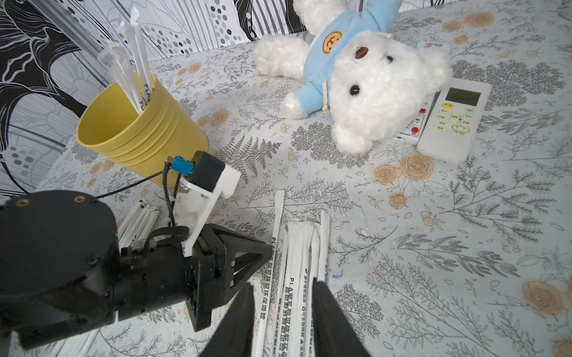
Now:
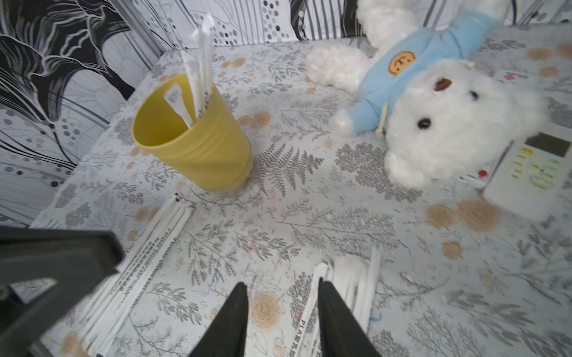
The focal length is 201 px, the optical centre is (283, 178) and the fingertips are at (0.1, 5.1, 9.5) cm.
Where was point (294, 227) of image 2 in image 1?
[259, 209]
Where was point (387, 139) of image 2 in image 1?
[331, 113]
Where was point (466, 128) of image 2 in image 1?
[387, 88]
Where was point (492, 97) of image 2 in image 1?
[404, 58]
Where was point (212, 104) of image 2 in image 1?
[155, 97]
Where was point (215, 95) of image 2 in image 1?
[158, 88]
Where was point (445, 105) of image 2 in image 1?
[366, 70]
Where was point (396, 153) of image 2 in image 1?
[339, 123]
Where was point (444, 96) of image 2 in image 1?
[364, 62]
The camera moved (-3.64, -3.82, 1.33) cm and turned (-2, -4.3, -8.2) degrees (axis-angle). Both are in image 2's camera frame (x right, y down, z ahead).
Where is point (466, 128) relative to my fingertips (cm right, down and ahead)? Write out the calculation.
In image 1: (387, 88)
Lens distortion: small
With the camera's turn undone = (387, 88) rotated by (2, 4.3, 8.2) degrees = (422, 93)
Parallax in x = 422 - 466 = -44 px
Pixels from centre = 422 - 283 = 139 px
Depth = (focal length * move right - pixels from centre * move ahead) / parallax = (201 * (-3.64) - 139 * 1.33) / (-44) = (-731.64 - 184.87) / (-44) = -916.51 / (-44) = 20.8 cm
Right of the camera ≈ 19.1 cm
Down from the camera ≈ -4.8 cm
From the fingertips = (right, down, depth) - fingertips = (19.1, -4.8, 20.8) - (0.1, 5.1, 9.5) = (19.0, -9.9, 11.3) cm
Between the fingers? no
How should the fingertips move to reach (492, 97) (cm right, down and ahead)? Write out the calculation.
In image 1: (404, 58)
Lens distortion: small
With the camera's turn undone = (404, 58) rotated by (2, 4.3, 8.2) degrees = (446, 63)
Parallax in x = 446 - 492 = -46 px
Pixels from centre = 446 - 283 = 163 px
Depth = (focal length * move right - pixels from centre * move ahead) / parallax = (201 * (-3.64) - 163 * 1.33) / (-46) = (-731.64 - 216.79) / (-46) = -948.43 / (-46) = 20.6 cm
Right of the camera ≈ 21.6 cm
Down from the camera ≈ -7.8 cm
From the fingertips = (right, down, depth) - fingertips = (21.6, -7.8, 20.6) - (0.1, 5.1, 9.5) = (21.5, -12.9, 11.1) cm
Between the fingers? no
